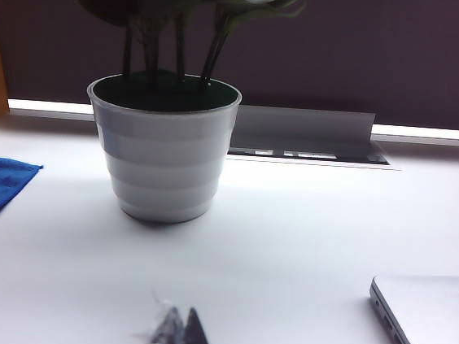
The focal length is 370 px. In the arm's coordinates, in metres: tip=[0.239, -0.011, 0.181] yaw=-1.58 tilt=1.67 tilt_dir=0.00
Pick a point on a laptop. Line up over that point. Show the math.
Laptop: pixel (425, 311)
Where the gripper would land: below the image
Gap right in the image ≈ 0.172 m
Gap up in the image ≈ 0.151 m
Image right, in the arm's axes = (cos(yaw), sin(yaw)) = (cos(-1.58), sin(-1.58)) = (-0.009, -1.000)
Image up, in the arm's axes = (-sin(yaw), cos(yaw)) = (1.000, -0.009)
Move = gap right · image right + gap up · image up = 0.172 · (-0.009, -1.000) + 0.151 · (1.000, -0.009) = (0.149, -0.173) m
Target = tip + move = (0.239, -0.011) + (0.149, -0.173) = (0.388, -0.184) m
Length of the move = √(0.149² + (-0.173)²) = 0.228 m
Already lined up (within 0.02 m)? 0.228 ≥ 0.02, so no
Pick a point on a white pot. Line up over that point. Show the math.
White pot: pixel (164, 157)
Where the gripper would land: below the image
Gap right in the image ≈ -0.042 m
Gap up in the image ≈ 0.256 m
Image right, in the arm's axes = (cos(yaw), sin(yaw)) = (cos(-1.58), sin(-1.58)) = (-0.009, -1.000)
Image up, in the arm's axes = (-sin(yaw), cos(yaw)) = (1.000, -0.009)
Move = gap right · image right + gap up · image up = -0.042 · (-0.009, -1.000) + 0.256 · (1.000, -0.009) = (0.256, 0.040) m
Target = tip + move = (0.239, -0.011) + (0.256, 0.040) = (0.495, 0.029) m
Length of the move = √(0.256² + 0.040²) = 0.259 m
Already lined up (within 0.02 m)? 0.259 ≥ 0.02, so no
